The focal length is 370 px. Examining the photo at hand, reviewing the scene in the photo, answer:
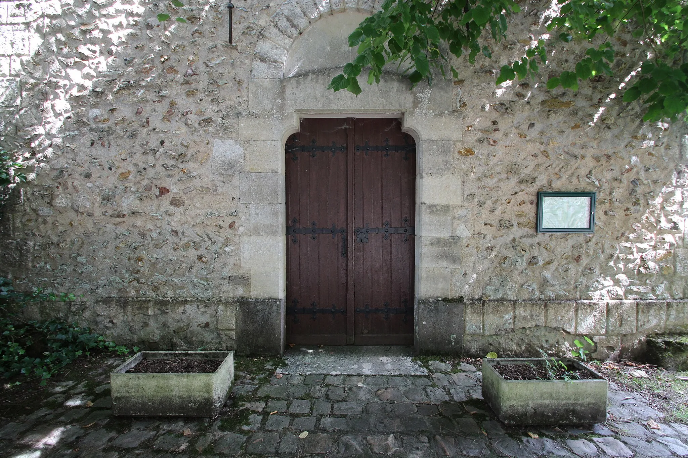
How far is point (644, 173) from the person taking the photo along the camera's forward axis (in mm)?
3334

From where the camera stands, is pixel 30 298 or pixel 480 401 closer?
pixel 480 401

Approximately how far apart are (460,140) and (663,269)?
86.9 inches

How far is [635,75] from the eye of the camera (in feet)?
10.8

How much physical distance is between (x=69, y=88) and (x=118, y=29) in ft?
2.28

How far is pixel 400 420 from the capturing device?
2.44 meters

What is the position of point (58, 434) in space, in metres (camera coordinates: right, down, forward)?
(-1.77, 1.28, 2.30)

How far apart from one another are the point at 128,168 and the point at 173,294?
1225mm

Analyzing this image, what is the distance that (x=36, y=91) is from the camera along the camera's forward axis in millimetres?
3365

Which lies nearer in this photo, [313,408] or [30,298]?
[313,408]

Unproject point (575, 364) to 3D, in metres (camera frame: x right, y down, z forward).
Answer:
(1.63, 0.95, 2.60)

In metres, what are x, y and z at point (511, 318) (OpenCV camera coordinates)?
(1.53, 0.82, 3.37)

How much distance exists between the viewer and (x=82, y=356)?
3.32 m

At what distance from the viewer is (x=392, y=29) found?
2520mm

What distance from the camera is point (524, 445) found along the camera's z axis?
220 cm

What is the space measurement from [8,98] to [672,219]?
6.14 m

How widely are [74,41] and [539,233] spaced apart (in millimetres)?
4558

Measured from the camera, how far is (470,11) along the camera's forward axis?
2.65 metres

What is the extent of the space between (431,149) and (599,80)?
160 cm

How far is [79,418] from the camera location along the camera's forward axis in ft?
8.02
